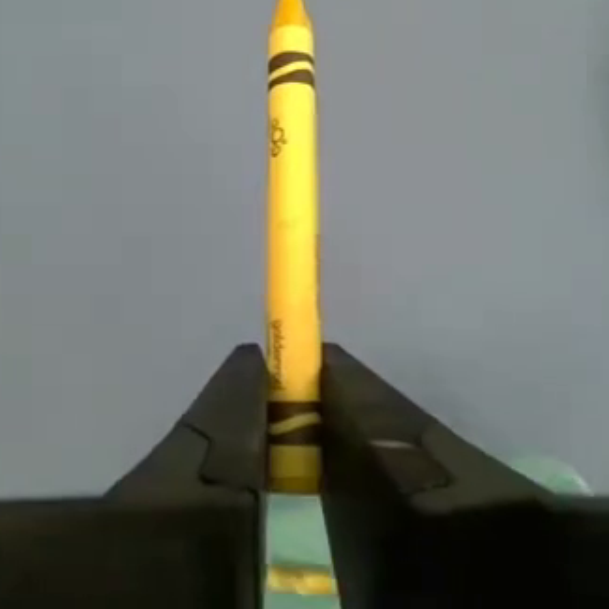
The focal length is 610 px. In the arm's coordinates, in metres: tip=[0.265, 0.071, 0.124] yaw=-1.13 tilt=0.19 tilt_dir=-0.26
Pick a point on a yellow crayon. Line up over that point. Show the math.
Yellow crayon: at (291, 216)
Where the gripper would land: (227, 245)
Gap right in the picture: about -0.003 m
Gap up in the picture: about 0.029 m
Picture right, in the arm's axes = (cos(yaw), sin(yaw)) = (cos(-1.13), sin(-1.13)) = (0.427, -0.904)
Picture up, in the arm's axes = (-sin(yaw), cos(yaw)) = (0.904, 0.427)
Move = gap right * picture right + gap up * picture up = -0.003 * (0.427, -0.904) + 0.029 * (0.904, 0.427) = (0.025, 0.015) m
Goal = tip + move = (0.265, 0.071) + (0.025, 0.015) = (0.290, 0.086) m
Distance to move = sqrt(0.025^2 + 0.015^2) = 0.029 m
Lined up before the move (within 0.02 m)? 0.029 >= 0.02, so no
